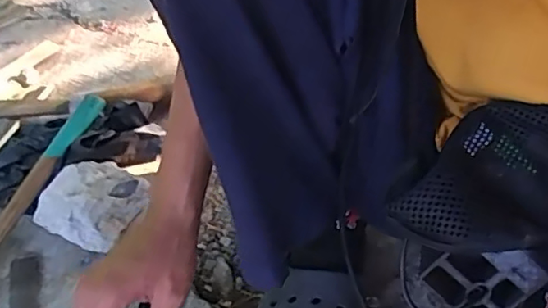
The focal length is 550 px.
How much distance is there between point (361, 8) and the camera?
29.9cm

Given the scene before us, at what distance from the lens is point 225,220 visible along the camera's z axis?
2.312 ft

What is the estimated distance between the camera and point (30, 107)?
80.0 cm

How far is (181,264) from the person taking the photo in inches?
18.86

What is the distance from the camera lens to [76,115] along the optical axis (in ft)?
2.35

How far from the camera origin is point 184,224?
1.615ft

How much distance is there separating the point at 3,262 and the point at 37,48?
1.227 feet

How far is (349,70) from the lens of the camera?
0.35m

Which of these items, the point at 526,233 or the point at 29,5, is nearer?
the point at 526,233

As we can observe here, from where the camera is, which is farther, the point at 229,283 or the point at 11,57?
the point at 11,57

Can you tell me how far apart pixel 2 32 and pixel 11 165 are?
1.052 feet

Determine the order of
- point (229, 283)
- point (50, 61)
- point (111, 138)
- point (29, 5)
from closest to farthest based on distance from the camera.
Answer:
point (229, 283)
point (111, 138)
point (50, 61)
point (29, 5)

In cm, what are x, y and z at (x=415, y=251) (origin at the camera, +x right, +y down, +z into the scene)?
(16.7, 11.6, 63.1)

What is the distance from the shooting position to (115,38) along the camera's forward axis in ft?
3.04

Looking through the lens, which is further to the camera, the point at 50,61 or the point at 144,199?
the point at 50,61

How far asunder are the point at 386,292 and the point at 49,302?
35.7cm

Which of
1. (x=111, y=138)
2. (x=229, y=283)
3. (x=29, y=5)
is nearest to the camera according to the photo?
(x=229, y=283)

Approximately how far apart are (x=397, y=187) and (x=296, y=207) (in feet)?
0.41

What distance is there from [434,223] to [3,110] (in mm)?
671

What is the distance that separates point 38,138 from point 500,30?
0.61 metres

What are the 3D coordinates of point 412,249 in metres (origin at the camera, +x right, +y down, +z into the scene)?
(0.164, 0.113, 0.634)

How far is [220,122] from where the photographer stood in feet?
1.13

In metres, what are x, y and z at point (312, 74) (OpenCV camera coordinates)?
(0.025, -0.049, 0.342)
